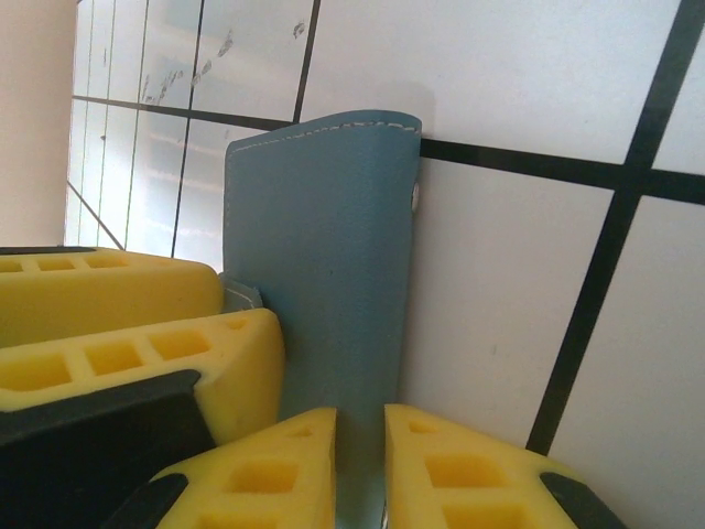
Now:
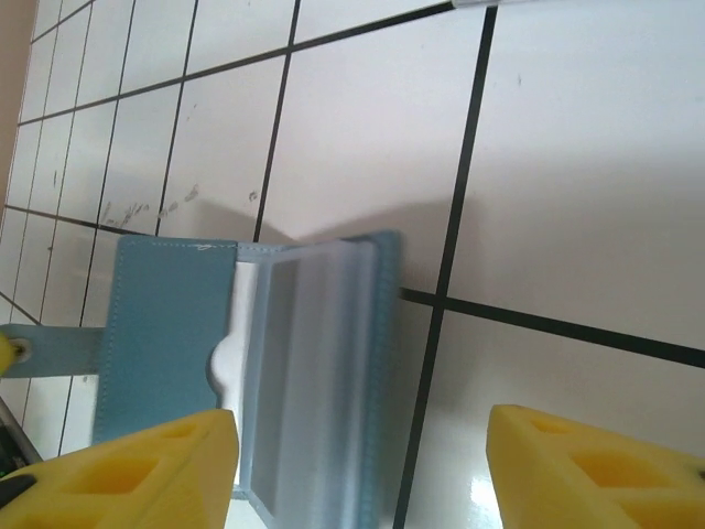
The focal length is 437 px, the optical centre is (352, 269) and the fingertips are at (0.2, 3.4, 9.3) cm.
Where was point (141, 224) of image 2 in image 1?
[176, 95]
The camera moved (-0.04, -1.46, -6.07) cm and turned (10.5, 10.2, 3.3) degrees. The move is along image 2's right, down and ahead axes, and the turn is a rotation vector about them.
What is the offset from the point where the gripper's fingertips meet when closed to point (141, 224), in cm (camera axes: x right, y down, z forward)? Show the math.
Same point in image 1: (176, 95)
Lens distortion: small
Corrected for the turn = (176, 95) rotated by (-10.5, -10.2, -3.3) degrees = (82, 184)
Parallax in x = 82 - 141 = -59 px
Pixels from centre = 82 - 352 = -270 px
Depth = (focal length × move right - pixels from centre × move ahead) / parallax = (437 × (-0.04) - (-270) × (-6.07)) / (-59) = (-17.48 - 1638.9) / (-59) = -1656.38 / (-59) = 28.1 cm
Right of the camera = (x - centre x) × depth / focal length = (141 - 352) × 28.1 / 437 = -13.6 cm
Down from the camera = (y - centre y) × depth / focal length = (224 - 269) × 28.1 / 437 = -2.9 cm
From the fingertips = (right, down, depth) - fingertips = (-13.6, -2.9, 28.1) - (0.2, 3.4, 9.3) = (-13.8, -6.3, 18.8) cm
If I closed now, would that point be between the fingertips? no
